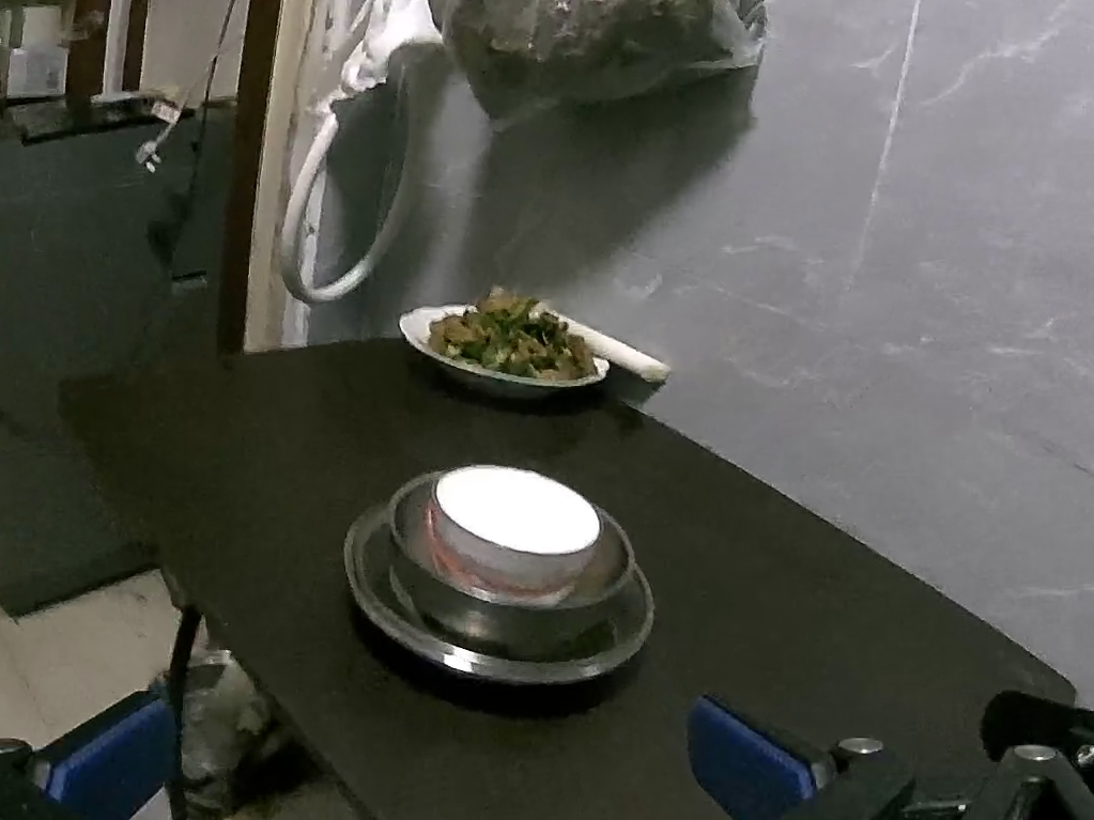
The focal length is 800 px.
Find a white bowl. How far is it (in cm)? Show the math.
Location: (520, 535)
Opposite edges: (429, 505), (589, 558)
Apparent size = sqrt((589 - 429)^2 + (558 - 505)^2) = 169 px
Physical size: about 8.1 cm
Distance = focal length * physical size / apparent size = 800 * 8.1 / 169 = 38.3 cm
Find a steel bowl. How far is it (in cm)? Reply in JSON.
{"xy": [490, 621], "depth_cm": 36.5}
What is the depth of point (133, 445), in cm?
53.3
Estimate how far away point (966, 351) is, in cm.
50.0
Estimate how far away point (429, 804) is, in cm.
32.2
